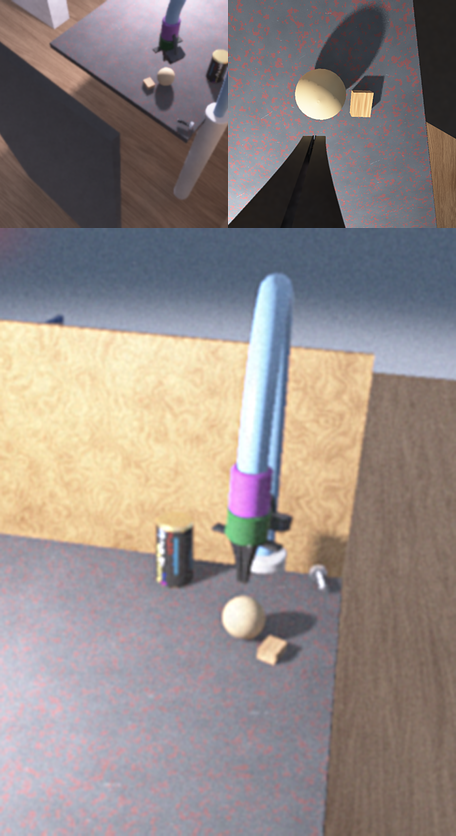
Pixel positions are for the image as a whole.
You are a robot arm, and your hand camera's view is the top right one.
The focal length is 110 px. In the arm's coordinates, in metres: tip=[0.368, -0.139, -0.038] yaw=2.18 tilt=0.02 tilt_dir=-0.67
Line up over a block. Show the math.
Block: pixel (361, 103)
Going straight down, the gripper lands at: (320, 114)
Gap right in the picture: about 0.058 m
Gap up in the picture: about -0.001 m
Picture right, in the arm's axes = (cos(yaw), sin(yaw)) = (cos(2.18), sin(2.18)) = (-0.572, 0.820)
Picture up, in the arm's axes = (-sin(yaw), cos(yaw)) = (-0.820, -0.572)
Move = gap right * picture right + gap up * picture up = 0.058 * (-0.572, 0.820) + (-0.001) * (-0.820, -0.572) = (-0.032, 0.048) m
Target = tip + move = (0.368, -0.139) + (-0.032, 0.048) = (0.336, -0.091) m
Length of the move = sqrt((-0.032)^2 + 0.048^2) = 0.058 m
Lined up before the move (within 0.02 m)? 0.058 >= 0.02, so no
